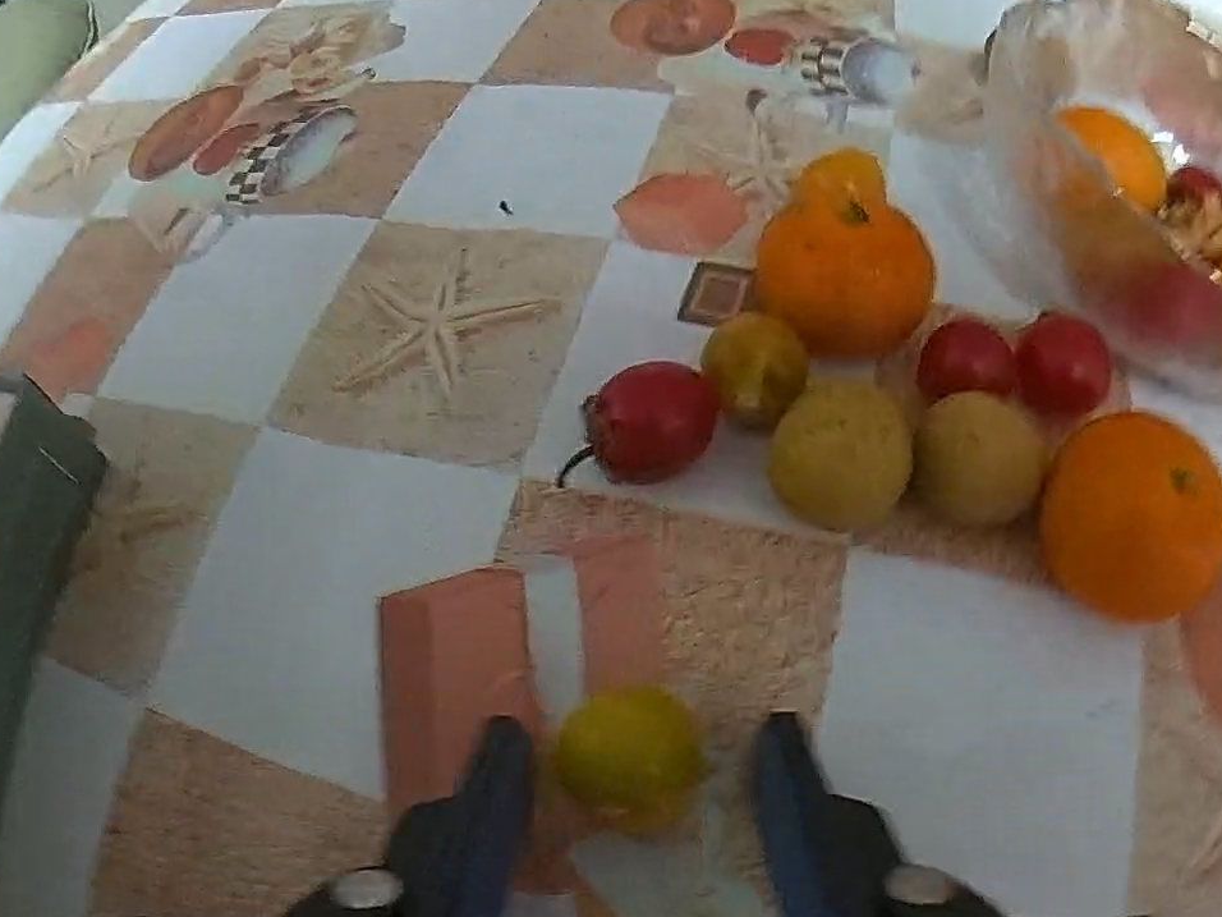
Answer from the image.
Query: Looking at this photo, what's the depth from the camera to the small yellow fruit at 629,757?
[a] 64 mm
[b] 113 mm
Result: b
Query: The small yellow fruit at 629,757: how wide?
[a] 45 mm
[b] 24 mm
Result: b
